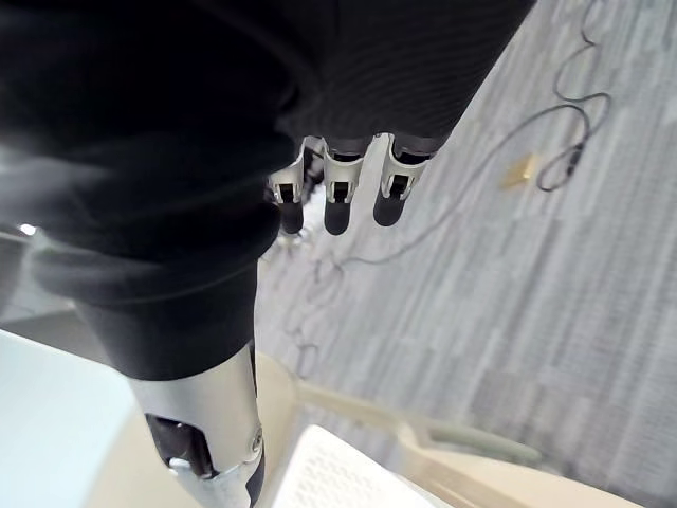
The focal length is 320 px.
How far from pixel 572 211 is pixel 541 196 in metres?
0.116

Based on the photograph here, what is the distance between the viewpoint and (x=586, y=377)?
0.559m

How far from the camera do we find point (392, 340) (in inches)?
44.29

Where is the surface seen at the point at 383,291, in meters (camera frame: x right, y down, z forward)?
(0.229, 0.103, 1.341)

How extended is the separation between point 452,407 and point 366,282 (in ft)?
2.669

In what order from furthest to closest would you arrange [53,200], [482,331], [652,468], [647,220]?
[482,331] → [647,220] → [652,468] → [53,200]

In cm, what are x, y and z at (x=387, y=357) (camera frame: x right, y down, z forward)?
(20.3, 31.3, 110.7)

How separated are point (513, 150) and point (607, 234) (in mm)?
482

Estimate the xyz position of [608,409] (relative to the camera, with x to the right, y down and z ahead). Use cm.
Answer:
(45.3, 23.0, 50.9)

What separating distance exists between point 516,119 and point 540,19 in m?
0.507

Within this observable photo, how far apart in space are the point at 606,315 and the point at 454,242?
1.733 ft

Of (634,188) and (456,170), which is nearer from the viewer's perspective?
(634,188)

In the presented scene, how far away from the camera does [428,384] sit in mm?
879

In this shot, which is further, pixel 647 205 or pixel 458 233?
pixel 458 233

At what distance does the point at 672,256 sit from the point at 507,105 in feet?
2.821

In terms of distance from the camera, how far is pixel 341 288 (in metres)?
1.775

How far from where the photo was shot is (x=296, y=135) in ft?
0.222

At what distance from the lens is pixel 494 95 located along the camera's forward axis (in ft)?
4.143

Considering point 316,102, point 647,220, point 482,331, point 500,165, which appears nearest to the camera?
point 316,102

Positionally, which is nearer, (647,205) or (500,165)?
(647,205)

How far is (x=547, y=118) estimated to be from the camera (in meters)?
0.937

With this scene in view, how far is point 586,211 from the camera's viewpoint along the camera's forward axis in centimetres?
70.2

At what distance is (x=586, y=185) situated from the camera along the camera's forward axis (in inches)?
28.70
